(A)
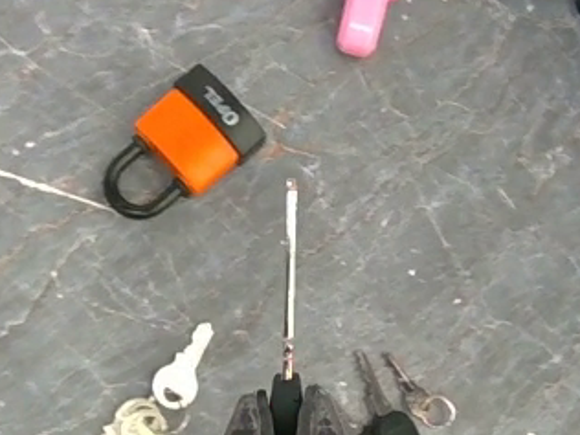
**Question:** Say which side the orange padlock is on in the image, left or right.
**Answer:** left

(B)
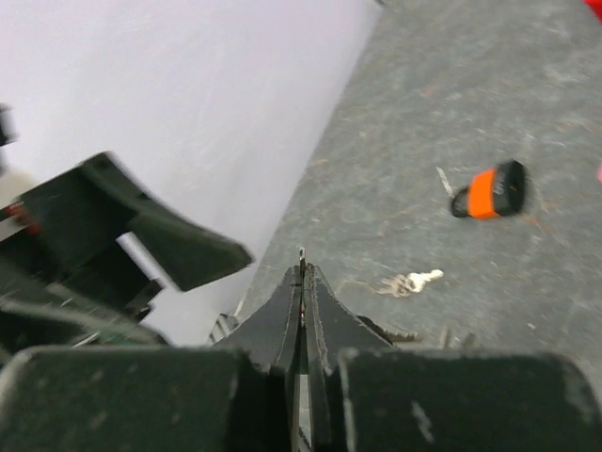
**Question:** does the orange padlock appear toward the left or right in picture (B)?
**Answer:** right

